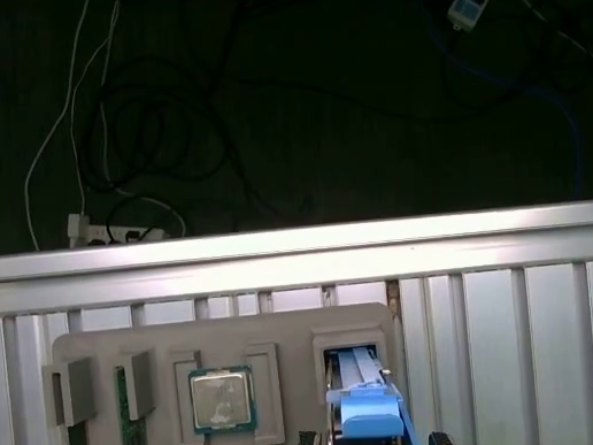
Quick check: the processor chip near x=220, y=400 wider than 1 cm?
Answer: Yes.
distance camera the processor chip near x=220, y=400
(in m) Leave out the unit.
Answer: 0.262
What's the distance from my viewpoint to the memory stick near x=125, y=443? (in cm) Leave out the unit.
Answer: 24.8
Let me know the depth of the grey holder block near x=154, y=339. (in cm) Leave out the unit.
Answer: 27.2
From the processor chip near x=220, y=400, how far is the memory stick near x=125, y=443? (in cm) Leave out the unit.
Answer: 5.4
